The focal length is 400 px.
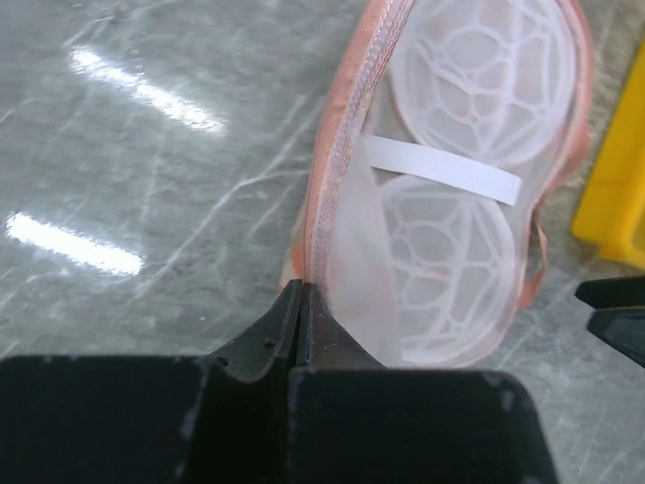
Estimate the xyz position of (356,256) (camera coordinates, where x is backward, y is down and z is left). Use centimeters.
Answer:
(-27.8, 0.8, -2.5)

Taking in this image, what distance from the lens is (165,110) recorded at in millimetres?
257

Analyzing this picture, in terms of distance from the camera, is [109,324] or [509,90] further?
[509,90]

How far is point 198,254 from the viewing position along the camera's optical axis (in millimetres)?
277

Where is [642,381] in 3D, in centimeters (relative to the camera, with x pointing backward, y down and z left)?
(-43.1, 15.1, -35.5)

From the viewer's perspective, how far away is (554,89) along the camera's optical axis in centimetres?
32.0

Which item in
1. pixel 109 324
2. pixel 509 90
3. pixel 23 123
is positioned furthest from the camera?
pixel 509 90

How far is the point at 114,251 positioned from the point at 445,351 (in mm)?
261

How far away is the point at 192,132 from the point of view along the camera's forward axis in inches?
10.40

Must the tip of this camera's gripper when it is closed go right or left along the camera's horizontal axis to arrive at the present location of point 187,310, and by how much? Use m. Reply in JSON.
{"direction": "left", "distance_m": 0.089}

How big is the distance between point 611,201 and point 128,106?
0.38m

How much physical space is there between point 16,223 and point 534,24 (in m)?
0.40

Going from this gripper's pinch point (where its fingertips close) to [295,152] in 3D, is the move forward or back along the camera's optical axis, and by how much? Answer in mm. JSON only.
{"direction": "forward", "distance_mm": 137}

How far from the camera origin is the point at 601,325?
0.20 metres

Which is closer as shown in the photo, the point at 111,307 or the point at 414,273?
the point at 111,307

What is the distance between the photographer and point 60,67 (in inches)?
9.35

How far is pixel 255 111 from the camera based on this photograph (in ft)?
0.90

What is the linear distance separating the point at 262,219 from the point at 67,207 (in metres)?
0.13

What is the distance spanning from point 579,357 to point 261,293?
1.100 ft

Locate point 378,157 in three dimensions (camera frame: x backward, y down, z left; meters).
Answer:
(-0.285, -0.063, -0.041)

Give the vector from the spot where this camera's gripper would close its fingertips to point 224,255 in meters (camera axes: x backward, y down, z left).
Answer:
(-0.133, -0.010, 0.063)

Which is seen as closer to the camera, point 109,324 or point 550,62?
point 109,324

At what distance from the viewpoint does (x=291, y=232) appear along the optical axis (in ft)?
0.96

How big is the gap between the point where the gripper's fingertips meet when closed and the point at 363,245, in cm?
13.5

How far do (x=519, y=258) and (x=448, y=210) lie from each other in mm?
77

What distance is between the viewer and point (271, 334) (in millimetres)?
94

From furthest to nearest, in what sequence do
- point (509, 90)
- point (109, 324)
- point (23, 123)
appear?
point (509, 90)
point (109, 324)
point (23, 123)
